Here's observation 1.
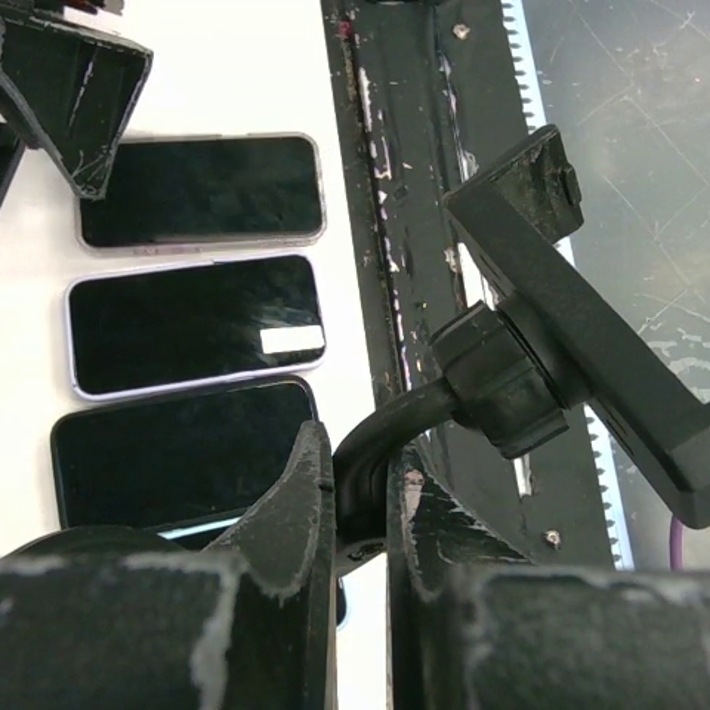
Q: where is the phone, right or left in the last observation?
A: left
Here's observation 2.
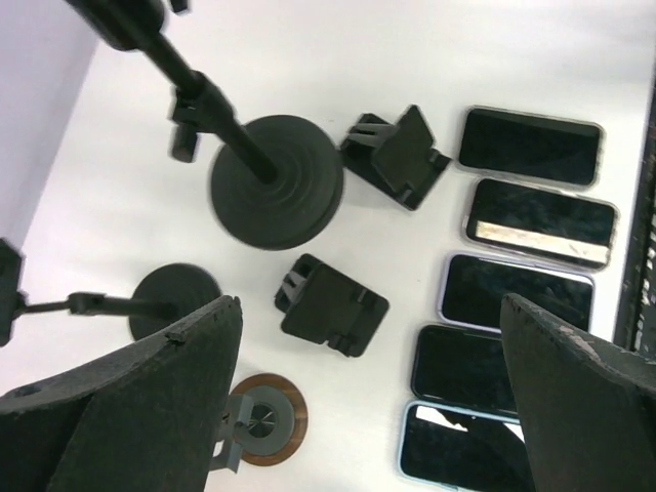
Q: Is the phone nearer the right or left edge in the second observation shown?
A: right
